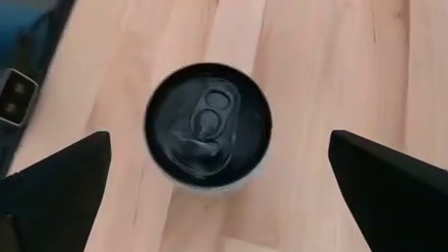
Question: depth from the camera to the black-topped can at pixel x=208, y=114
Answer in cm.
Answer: 14.4 cm

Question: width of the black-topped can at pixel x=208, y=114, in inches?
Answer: 2.1 in

